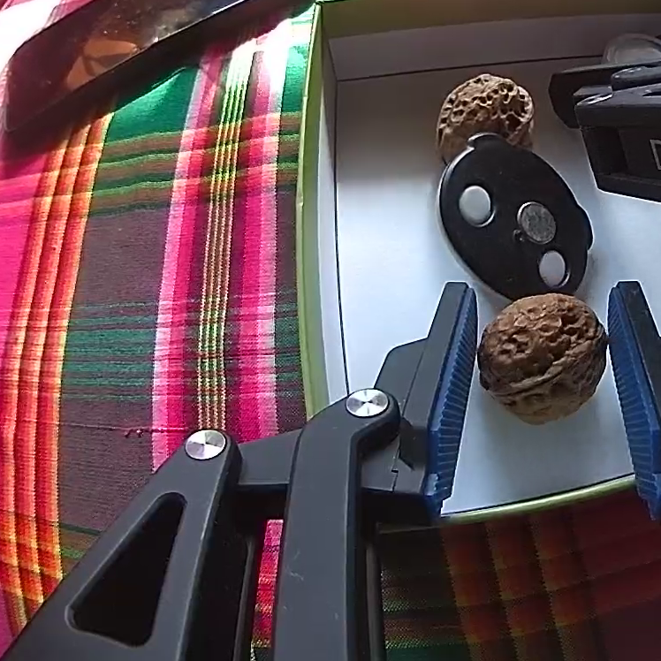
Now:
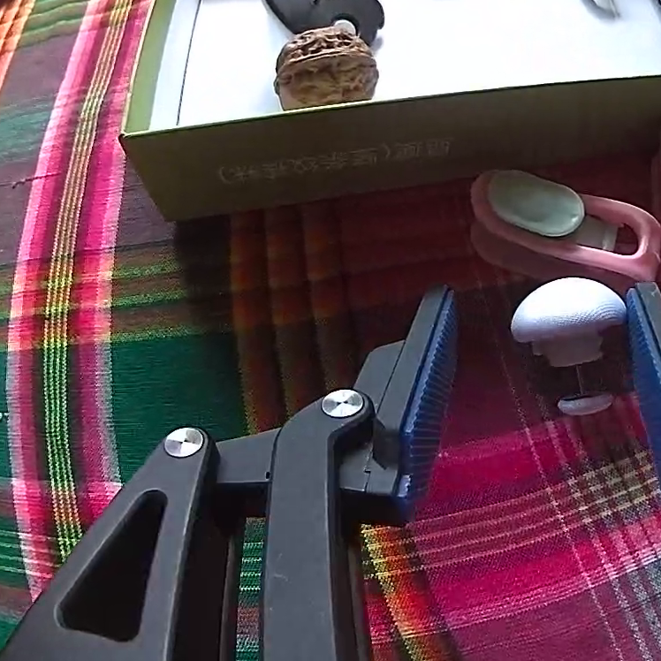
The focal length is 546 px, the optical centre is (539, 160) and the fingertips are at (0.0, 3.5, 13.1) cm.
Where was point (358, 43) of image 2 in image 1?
[585, 321]
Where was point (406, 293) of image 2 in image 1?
[656, 592]
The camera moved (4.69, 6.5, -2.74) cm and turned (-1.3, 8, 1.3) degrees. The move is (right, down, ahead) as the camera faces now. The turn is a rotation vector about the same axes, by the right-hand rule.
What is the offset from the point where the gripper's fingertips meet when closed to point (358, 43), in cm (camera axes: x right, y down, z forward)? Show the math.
Same point in image 1: (585, 321)
Lens distortion: small
With the camera's turn undone = (585, 321) rotated by (1.3, -8, -1.3) degrees = (512, 307)
Shift in y = 307 − 43 = 264 px
Pixels from centre = 307 − 160 = 147 px
Depth = (focal length × move down − pixels from centre × move ahead) / shift = (546 × 6.5 − 147 × (-2.74)) / 264 = (3549 − (-402.78)) / 264 = 3951.78 / 264 = 15.0 cm
Right of the camera ≈ -5.3 cm
Down from the camera ≈ -3.4 cm
Offset = (right, down, depth) − fingertips = (-5.3, -3.4, 15.0) − (0.0, 3.5, 13.1) = (-5.3, -6.9, 1.9) cm
If I closed now, would that point be between the fingertips? no
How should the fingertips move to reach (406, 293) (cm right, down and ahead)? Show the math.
Same point in image 1: (656, 592)
Lens distortion: too large to triangulate
Depth by eye ≈ 12.7 cm
Right of the camera ≈ -3.2 cm
Down from the camera ≈ 3.2 cm
Offset = (right, down, depth) − fingertips = (-3.2, 3.2, 12.7) − (0.0, 3.5, 13.1) = (-3.2, -0.3, -0.4) cm
If I closed now, would that point be between the fingertips? maybe
